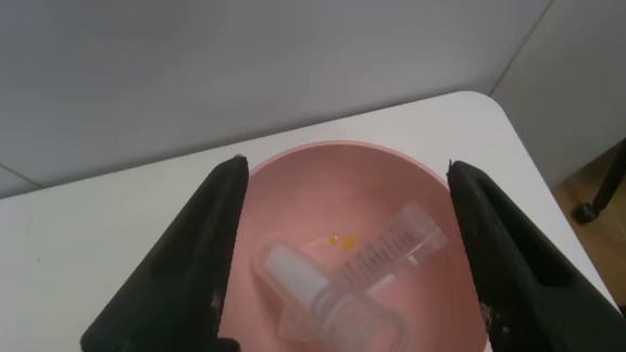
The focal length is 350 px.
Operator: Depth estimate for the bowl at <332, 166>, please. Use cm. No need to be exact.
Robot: 21 centimetres.
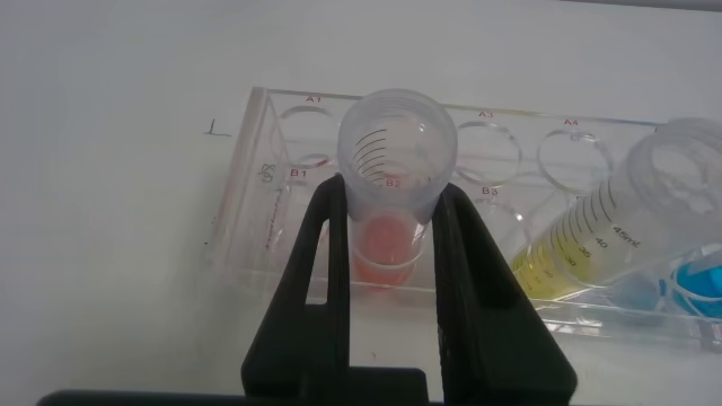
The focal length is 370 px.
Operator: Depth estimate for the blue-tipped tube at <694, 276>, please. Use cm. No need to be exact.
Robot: 16 centimetres.
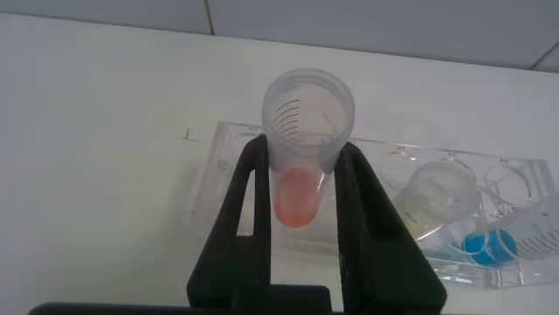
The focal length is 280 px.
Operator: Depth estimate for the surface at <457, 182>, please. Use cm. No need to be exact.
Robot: 14 centimetres.
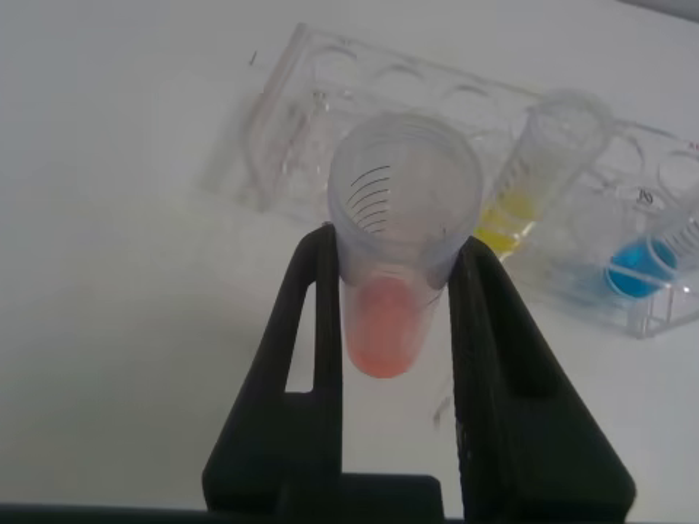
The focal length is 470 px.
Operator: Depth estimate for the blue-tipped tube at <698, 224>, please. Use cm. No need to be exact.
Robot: 19 centimetres.
